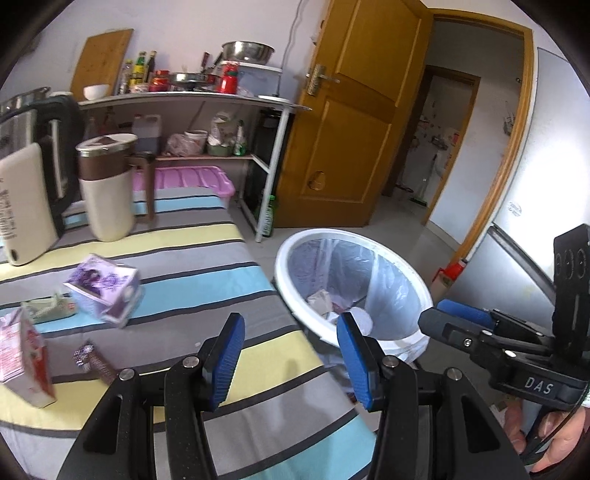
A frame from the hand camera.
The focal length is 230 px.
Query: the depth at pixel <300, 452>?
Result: 0.124 meters.
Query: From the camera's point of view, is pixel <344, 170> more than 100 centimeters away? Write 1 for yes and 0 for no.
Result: 1
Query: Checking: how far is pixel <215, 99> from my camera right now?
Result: 0.706 meters.
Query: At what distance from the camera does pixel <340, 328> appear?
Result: The camera is 0.113 meters from pixel <340, 328>.
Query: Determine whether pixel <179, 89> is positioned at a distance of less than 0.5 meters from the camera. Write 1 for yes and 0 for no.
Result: 0
